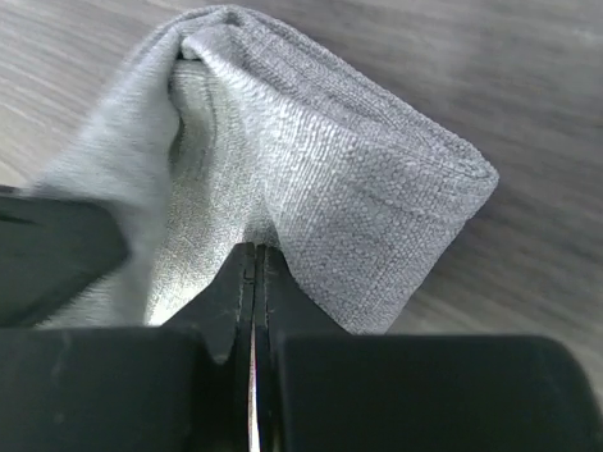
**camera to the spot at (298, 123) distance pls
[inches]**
4.3 inches

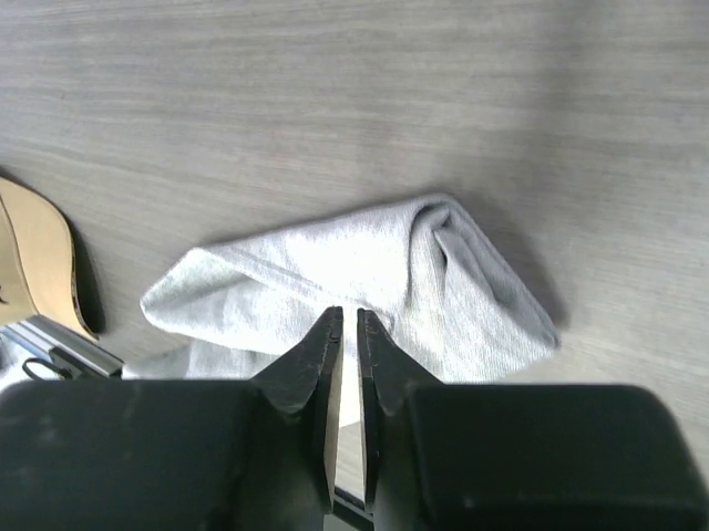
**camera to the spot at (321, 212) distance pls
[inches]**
9.1 inches

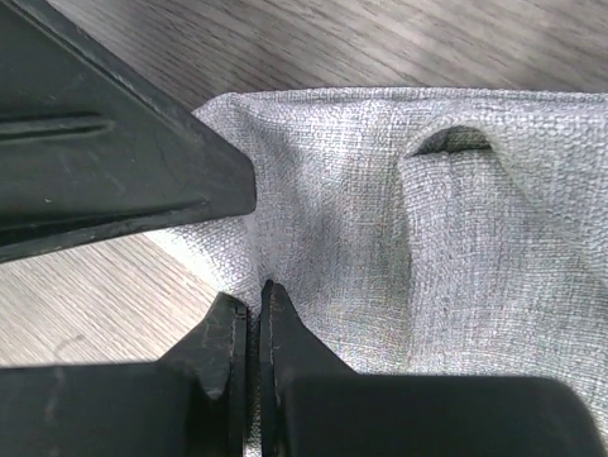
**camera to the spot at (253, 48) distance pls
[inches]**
5.4 inches

